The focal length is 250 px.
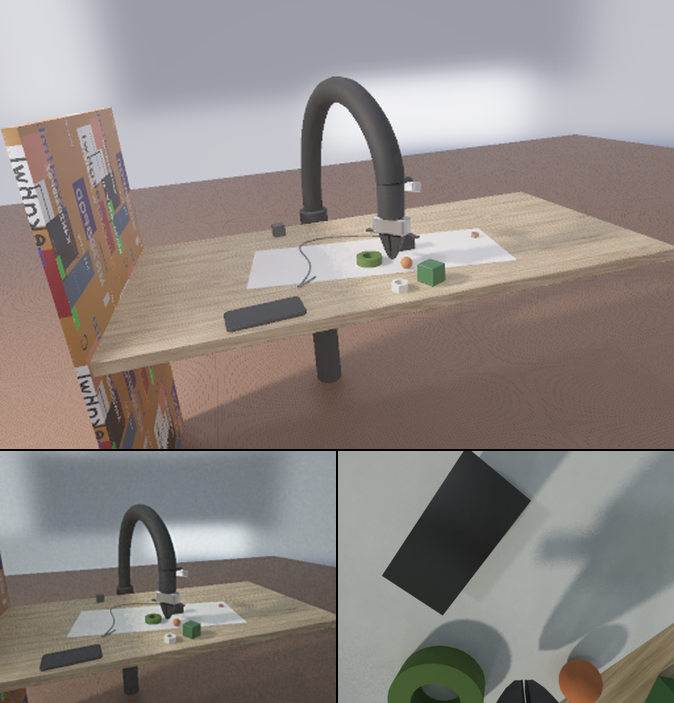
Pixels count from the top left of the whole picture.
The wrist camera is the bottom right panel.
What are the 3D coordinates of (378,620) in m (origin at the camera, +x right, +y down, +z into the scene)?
(-0.083, 0.028, 0.159)

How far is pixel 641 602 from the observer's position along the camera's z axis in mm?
158

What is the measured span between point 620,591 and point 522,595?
2.45 inches

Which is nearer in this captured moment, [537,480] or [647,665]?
[537,480]

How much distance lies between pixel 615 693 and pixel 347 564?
20.2cm

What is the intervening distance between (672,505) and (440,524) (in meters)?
0.129

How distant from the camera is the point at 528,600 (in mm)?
157

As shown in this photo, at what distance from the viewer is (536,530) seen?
0.470ft

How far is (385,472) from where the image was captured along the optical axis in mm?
133

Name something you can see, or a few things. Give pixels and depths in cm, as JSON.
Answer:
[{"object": "ball", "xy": [581, 682], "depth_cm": 14.7}, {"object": "block", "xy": [456, 533], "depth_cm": 10.6}]

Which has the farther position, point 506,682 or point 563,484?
point 506,682

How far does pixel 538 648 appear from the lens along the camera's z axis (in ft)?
0.550

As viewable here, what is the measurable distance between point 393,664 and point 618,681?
0.528 ft

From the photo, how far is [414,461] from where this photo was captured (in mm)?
131

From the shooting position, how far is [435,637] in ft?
0.537

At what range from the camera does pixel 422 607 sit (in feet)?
0.515

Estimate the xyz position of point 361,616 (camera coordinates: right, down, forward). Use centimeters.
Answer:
(-9.3, 2.6, 15.8)
